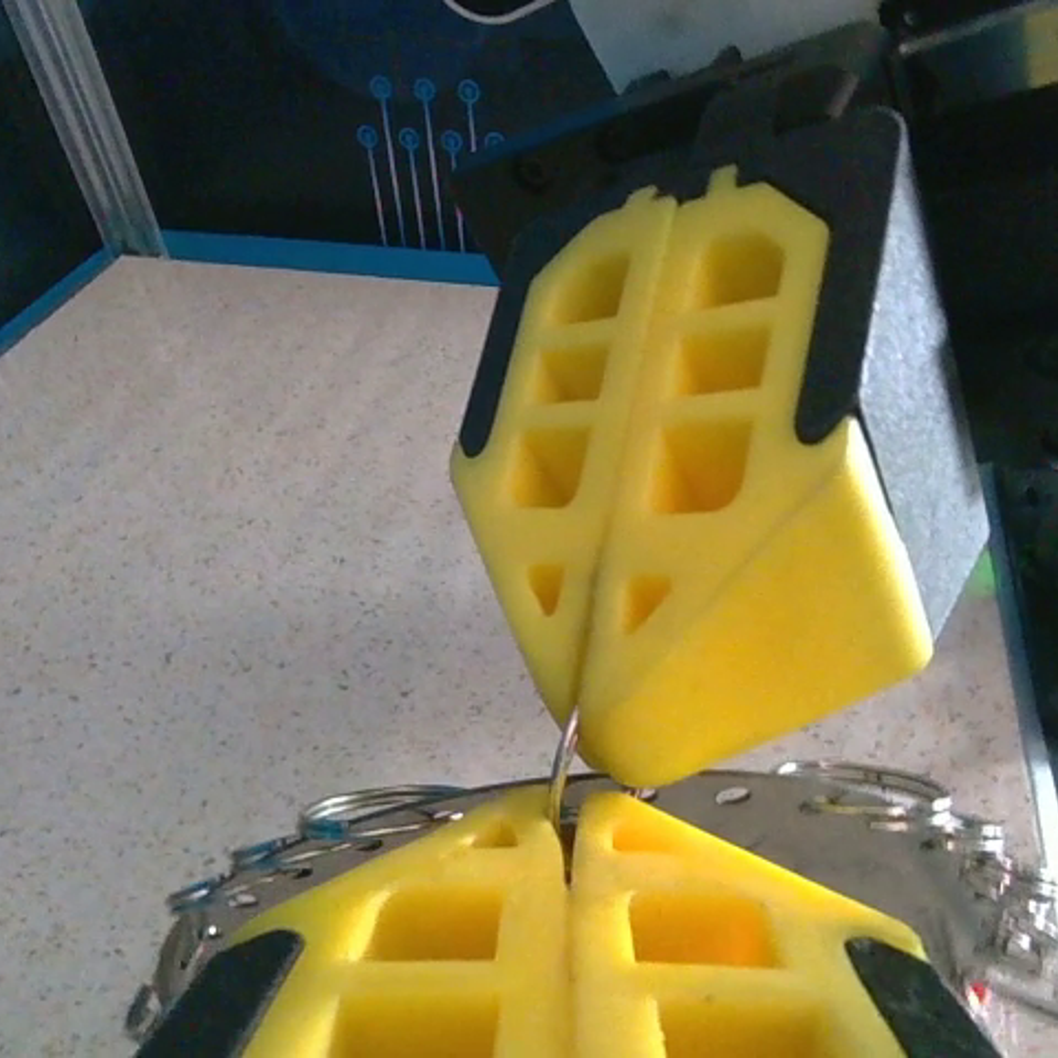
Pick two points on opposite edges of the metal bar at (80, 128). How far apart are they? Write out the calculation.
Physical size ≈ 5.0 cm
Opposite edges: (61, 137), (116, 114)
Size in pixels = √((116 − 61)² + (137 − 114)²) = 60 px
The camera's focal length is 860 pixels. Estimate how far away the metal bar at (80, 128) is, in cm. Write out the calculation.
Depth = focal length × physical size ÷ size in pixels = 860 × 5.0 ÷ 60 = 71.7 cm
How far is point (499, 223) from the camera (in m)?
0.138
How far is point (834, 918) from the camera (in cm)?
6.5
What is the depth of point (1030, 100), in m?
0.103
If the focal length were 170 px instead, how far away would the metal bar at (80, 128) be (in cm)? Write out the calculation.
Depth = focal length × physical size ÷ size in pixels = 170 × 5.0 ÷ 60 = 14.2 cm
